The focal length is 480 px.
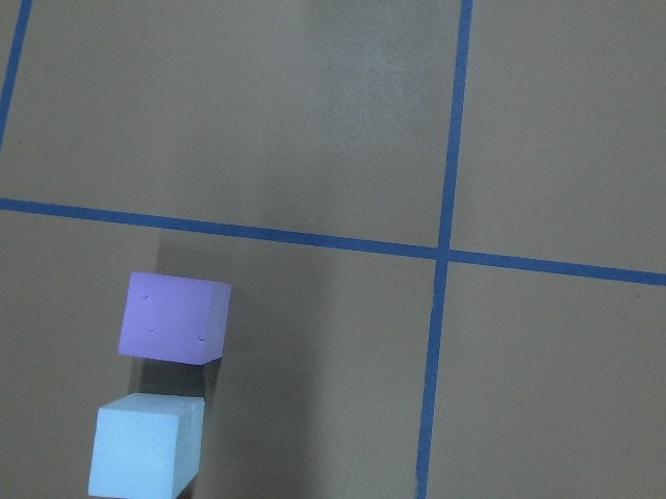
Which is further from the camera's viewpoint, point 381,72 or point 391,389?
point 381,72

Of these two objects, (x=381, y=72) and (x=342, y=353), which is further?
(x=381, y=72)

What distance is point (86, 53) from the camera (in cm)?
43.5

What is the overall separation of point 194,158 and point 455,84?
24.0cm

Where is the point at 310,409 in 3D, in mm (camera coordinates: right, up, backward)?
(-19, -134, -397)

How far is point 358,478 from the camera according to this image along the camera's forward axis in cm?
39.0

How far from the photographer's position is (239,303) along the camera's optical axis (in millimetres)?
408

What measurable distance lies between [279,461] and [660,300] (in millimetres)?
344

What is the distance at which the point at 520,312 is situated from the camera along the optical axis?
40.2 cm

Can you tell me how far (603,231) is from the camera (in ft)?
1.34

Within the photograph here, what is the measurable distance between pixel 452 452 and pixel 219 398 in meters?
0.20

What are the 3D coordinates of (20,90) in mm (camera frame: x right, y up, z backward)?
(-283, 142, -433)

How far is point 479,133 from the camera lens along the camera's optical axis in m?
0.42

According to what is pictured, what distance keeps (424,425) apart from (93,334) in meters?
0.29

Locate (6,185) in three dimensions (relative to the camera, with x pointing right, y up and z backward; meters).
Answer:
(-0.289, 0.055, -0.423)

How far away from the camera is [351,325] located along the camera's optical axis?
0.40 meters

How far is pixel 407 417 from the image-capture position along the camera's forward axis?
39.4 centimetres

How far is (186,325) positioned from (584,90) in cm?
38.8

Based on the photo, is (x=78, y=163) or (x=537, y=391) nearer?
(x=537, y=391)

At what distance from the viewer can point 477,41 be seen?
43.0 cm

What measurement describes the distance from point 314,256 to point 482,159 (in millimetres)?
168
